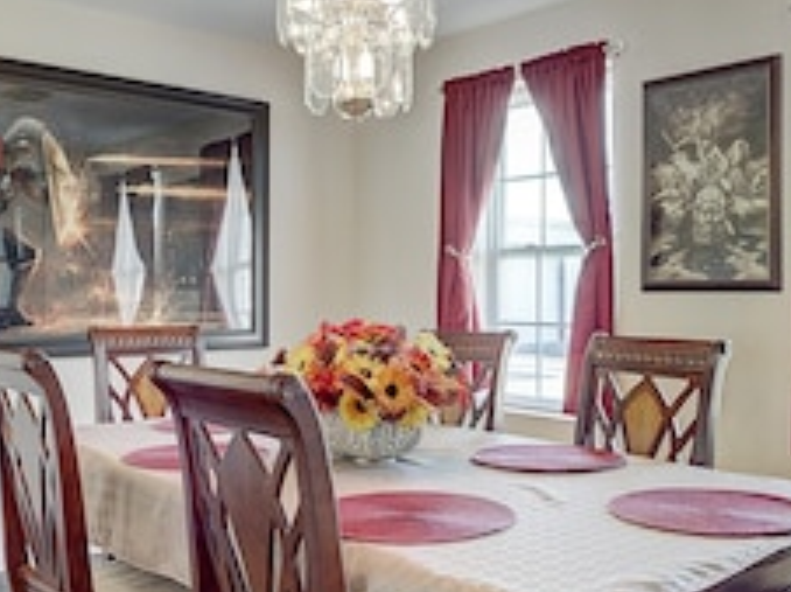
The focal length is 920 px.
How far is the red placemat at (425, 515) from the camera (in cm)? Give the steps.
Edges: (339, 518), (514, 518)
Actual span ≈ 33.8 cm
Span in pixels = 514 - 339 = 175 px
Distance from the camera = focal length × actual span / span in pixels = 920 × 33.8 / 175 = 177.7 cm
